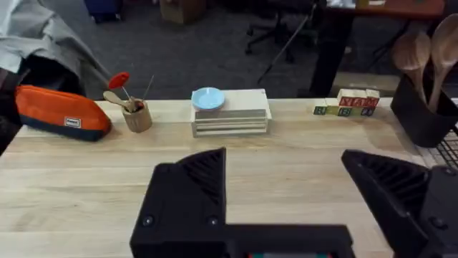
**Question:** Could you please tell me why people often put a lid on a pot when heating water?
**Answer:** A lid keeps the heat in, so the water boils faster and less energy is used.

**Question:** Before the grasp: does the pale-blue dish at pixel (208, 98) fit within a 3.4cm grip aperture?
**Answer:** no

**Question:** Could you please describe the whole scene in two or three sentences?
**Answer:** A light wooden table fills most of the view, with the dark jaws of a gripper reaching in from the bottom. Along the far side of the table are an orange pouch, a small pot of utensils, a light-blue dish on a white stack, some lettered blocks and a black holder with wooden spoons. Behind the table there is a dark floor with a cardboard box and the base of an office chair.

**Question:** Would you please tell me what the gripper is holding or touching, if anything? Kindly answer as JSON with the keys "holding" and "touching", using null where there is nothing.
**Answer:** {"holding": null, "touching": null}

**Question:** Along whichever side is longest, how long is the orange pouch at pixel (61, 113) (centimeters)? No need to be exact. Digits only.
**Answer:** 24

